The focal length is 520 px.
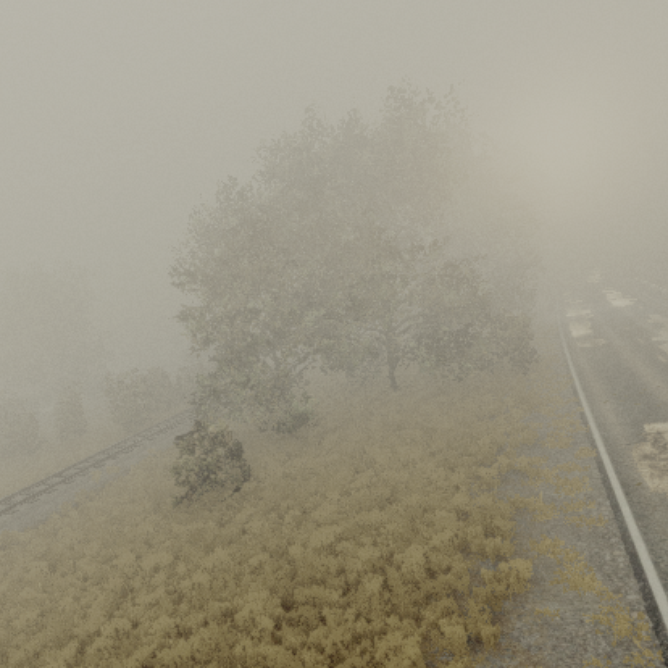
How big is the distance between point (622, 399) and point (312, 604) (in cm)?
1522

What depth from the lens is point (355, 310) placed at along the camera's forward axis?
2345 centimetres

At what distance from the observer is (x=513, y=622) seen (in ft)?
30.3

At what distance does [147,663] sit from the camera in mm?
9792

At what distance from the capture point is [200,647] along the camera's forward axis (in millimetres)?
9717

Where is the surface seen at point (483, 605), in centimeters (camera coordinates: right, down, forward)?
(285, 530, 982)

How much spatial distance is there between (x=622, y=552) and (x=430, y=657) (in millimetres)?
4789

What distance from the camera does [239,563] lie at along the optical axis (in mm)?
13253

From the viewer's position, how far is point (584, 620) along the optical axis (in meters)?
8.98

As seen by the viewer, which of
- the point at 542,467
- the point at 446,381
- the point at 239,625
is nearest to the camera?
the point at 239,625

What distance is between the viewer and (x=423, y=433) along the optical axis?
69.1ft

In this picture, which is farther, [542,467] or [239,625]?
[542,467]

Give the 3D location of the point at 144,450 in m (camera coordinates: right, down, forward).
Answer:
(-10.31, 6.40, 26.71)

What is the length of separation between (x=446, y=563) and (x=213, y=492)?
956cm

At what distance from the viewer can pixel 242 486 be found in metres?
17.9

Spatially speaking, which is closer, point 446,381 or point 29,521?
point 29,521

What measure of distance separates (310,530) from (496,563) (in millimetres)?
5005

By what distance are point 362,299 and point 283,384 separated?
526 cm

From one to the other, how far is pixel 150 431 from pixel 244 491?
1539 centimetres

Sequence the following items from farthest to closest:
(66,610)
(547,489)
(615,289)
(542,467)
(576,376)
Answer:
(615,289) > (576,376) > (542,467) > (547,489) > (66,610)

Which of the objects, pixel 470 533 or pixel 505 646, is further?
pixel 470 533
